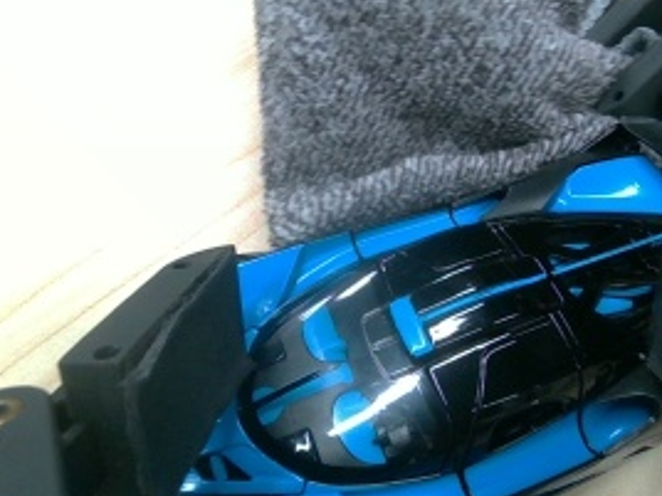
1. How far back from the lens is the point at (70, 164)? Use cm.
~16.7cm
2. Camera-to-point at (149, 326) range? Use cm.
~7.0cm
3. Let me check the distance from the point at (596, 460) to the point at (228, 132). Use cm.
~13.7cm
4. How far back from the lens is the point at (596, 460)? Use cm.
~9.1cm
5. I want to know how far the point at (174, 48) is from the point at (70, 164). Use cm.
~6.1cm
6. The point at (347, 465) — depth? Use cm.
~9.2cm
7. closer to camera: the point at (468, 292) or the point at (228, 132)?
the point at (468, 292)
